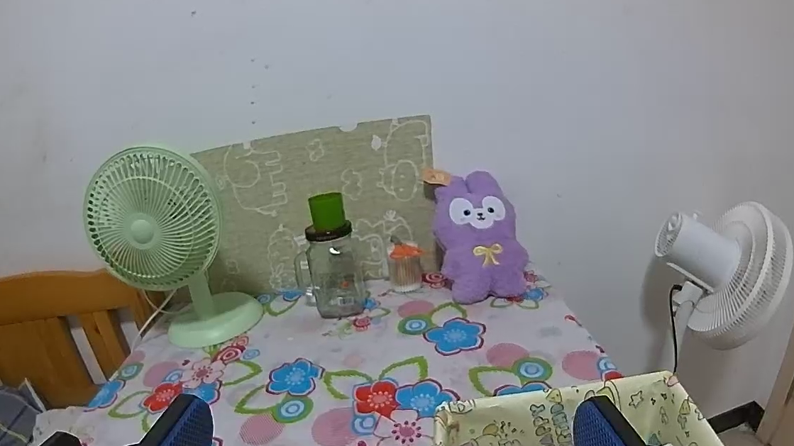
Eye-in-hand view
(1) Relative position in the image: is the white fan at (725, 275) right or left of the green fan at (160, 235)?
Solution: right
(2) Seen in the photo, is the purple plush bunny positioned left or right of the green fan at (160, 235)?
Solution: right
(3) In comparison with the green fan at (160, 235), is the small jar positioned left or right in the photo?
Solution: right
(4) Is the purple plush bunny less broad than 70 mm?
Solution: nope
